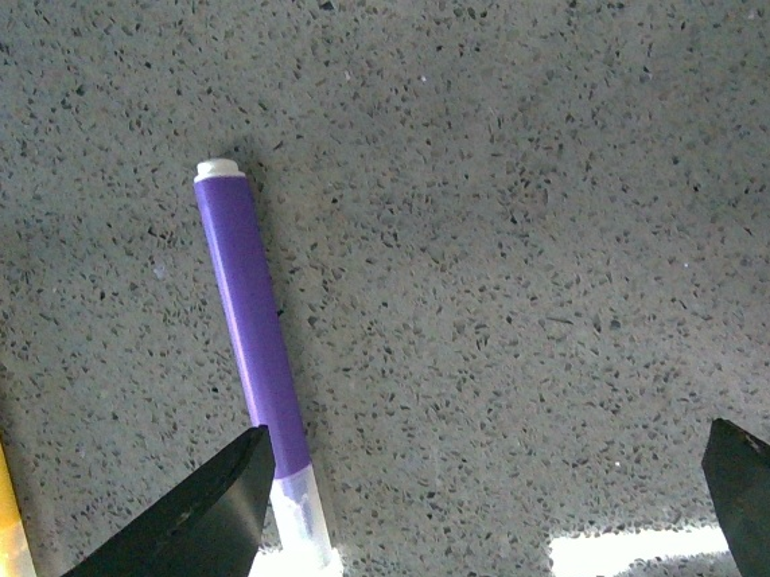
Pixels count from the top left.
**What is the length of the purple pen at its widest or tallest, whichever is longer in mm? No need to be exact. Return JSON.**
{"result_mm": 131}

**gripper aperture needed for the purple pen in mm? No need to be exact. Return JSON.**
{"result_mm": 15}

